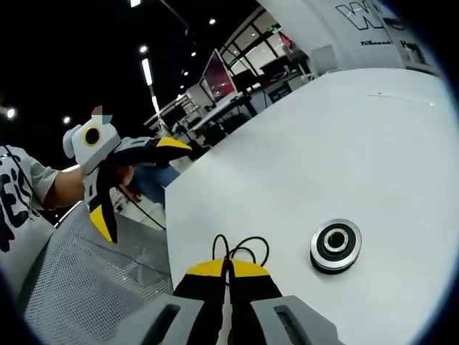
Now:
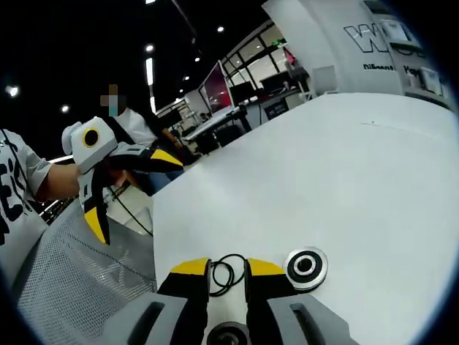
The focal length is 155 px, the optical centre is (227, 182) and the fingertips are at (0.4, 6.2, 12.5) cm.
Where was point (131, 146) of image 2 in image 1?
[136, 140]
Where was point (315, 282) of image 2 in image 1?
[349, 260]
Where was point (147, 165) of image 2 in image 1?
[153, 156]
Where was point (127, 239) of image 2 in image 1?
[138, 236]
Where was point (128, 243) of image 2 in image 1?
[139, 239]
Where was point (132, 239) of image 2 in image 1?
[143, 235]
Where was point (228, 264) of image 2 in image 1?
[248, 248]
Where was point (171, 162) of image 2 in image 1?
[179, 147]
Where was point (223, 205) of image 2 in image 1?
[236, 189]
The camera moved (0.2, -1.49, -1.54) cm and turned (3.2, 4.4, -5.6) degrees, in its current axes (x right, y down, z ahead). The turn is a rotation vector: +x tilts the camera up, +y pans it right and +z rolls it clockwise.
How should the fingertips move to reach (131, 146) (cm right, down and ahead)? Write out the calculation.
In image 1: (136, 140)
Lens distortion: too large to triangulate
Estimated depth ≈ 20.6 cm
Right of the camera ≈ -15.0 cm
Down from the camera ≈ -5.5 cm
From the fingertips = (right, down, depth) − fingertips = (-15.0, -5.5, 20.6) − (0.4, 6.2, 12.5) = (-15.4, -11.7, 8.1) cm
Between the fingers? no
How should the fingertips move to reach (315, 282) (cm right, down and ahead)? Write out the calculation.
In image 1: (349, 260)
Lens distortion: too large to triangulate
Estimated depth ≈ 8.9 cm
Right of the camera ≈ 7.0 cm
Down from the camera ≈ 8.0 cm
From the fingertips = (right, down, depth) − fingertips = (7.0, 8.0, 8.9) − (0.4, 6.2, 12.5) = (6.6, 1.8, -3.6) cm
Between the fingers? no
